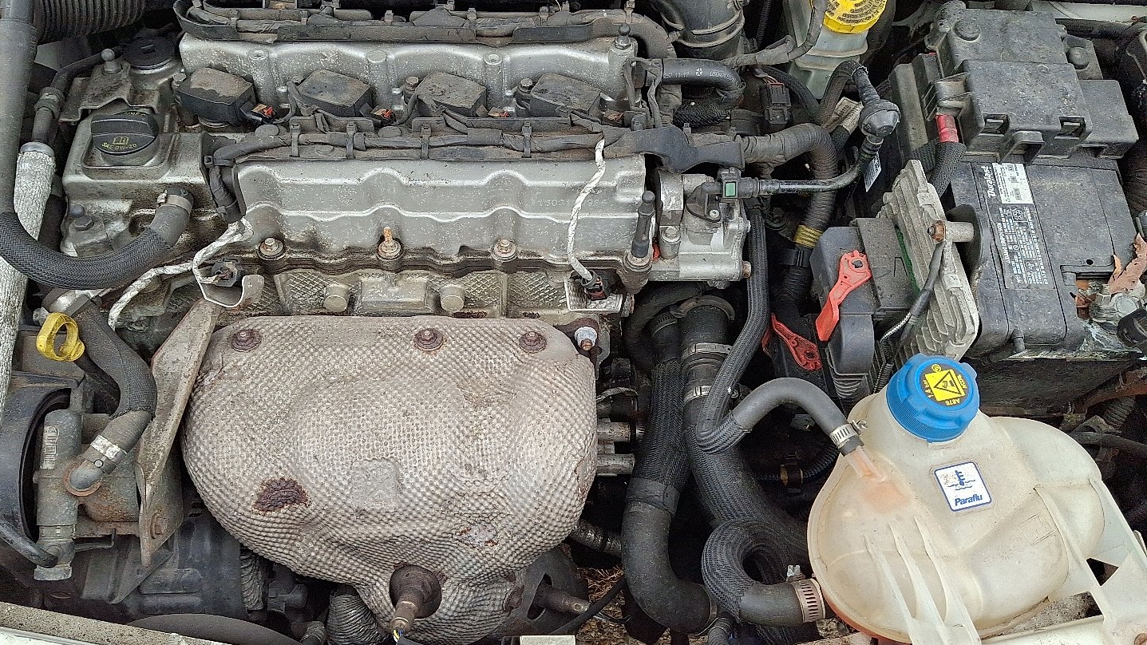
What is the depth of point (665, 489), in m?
0.78
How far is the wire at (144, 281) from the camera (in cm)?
77.5
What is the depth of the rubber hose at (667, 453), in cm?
81.6
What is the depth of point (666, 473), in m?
0.78
